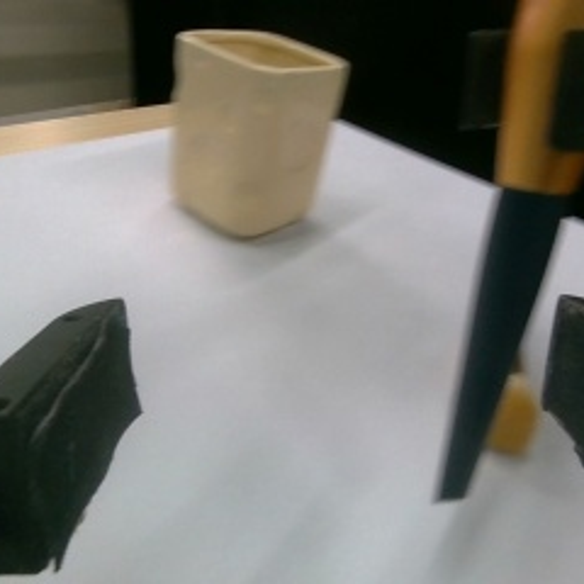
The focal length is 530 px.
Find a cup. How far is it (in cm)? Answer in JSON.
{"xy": [259, 83], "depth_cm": 27.9}
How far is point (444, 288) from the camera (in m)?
0.34
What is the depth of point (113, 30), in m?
1.55
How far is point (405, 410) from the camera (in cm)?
24.6
